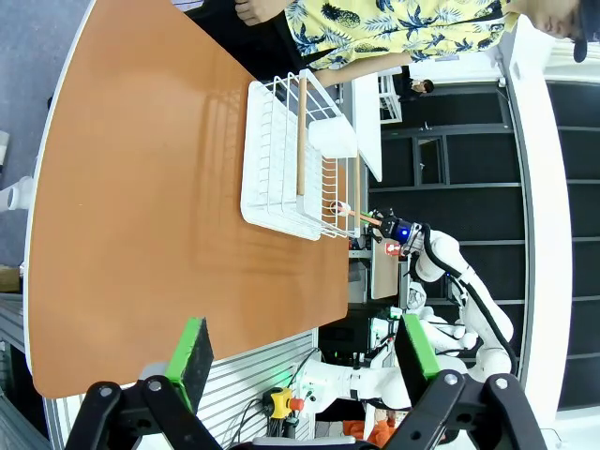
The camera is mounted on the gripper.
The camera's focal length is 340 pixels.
1. Distance of the surface at 307,375 from the lens?
1) 7 ft 2) 26 ft 3) 13 ft 4) 3 ft
4
2. depth from camera for the surface at 472,203
1) 15 ft 2) 22 ft 3) 11 ft
3
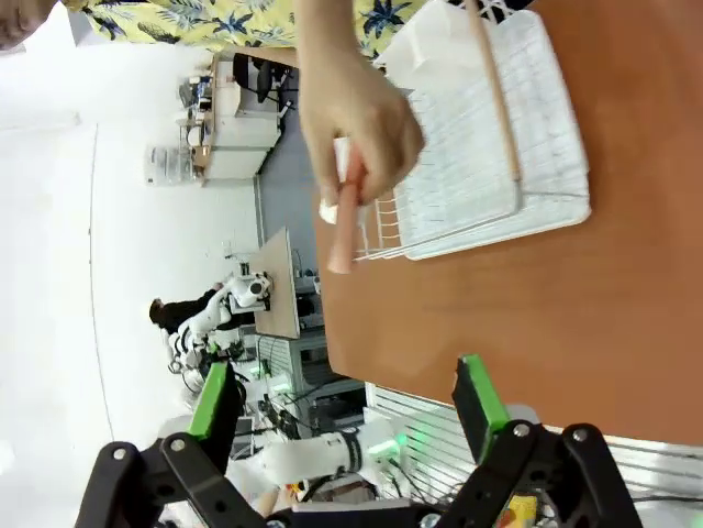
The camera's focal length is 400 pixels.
3. Distance of the surface at 43,256 from the lens?
1) 3 ft 2) 14 ft 3) 2 ft 4) 7 ft
2
4. depth from camera for the surface at 90,50
1) 17 ft 2) 11 ft
2
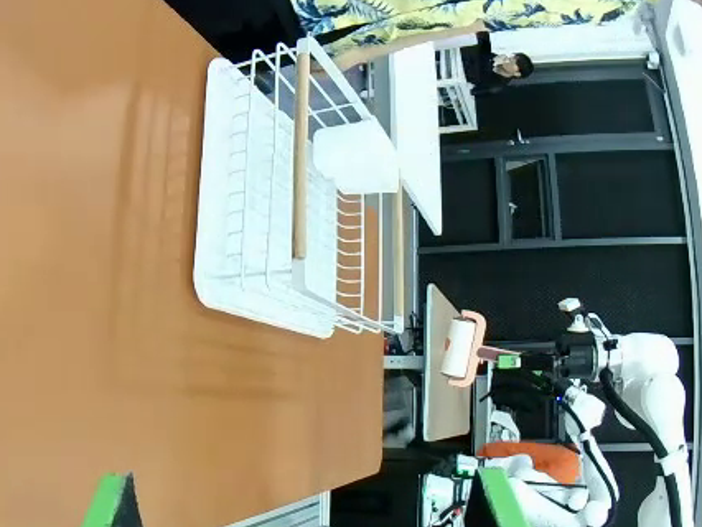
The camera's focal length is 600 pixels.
5. Distance of the surface at 615,135 from the lens?
1) 4 ft 2) 7 ft 3) 12 ft 4) 3 ft
3
6. depth from camera for the surface at 409,109
1) 10 ft 2) 3 ft 3) 5 ft
3
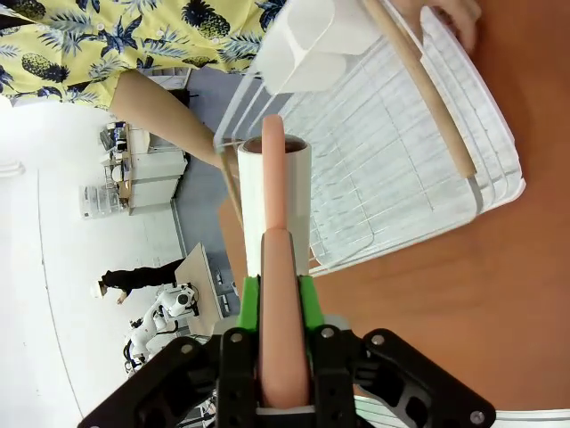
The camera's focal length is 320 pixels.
7. Distance of the surface at 225,302 from the lens?
1) 1 ft 2) 2 ft 3) 7 ft 4) 3 ft
3
8. depth from camera for the surface at 73,210
1) 8 ft 2) 15 ft
2
